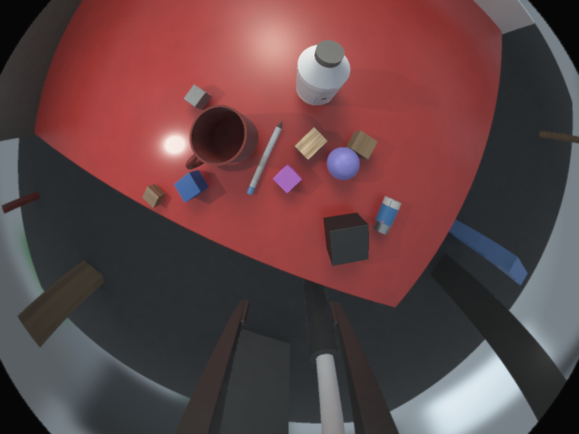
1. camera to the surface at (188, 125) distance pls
29.8 centimeters
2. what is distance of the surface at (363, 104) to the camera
28.5 centimeters
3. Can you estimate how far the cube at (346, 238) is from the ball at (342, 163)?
11.1 centimeters
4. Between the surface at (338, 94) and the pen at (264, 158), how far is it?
16.5 centimeters
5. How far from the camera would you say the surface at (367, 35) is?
23.8 centimeters
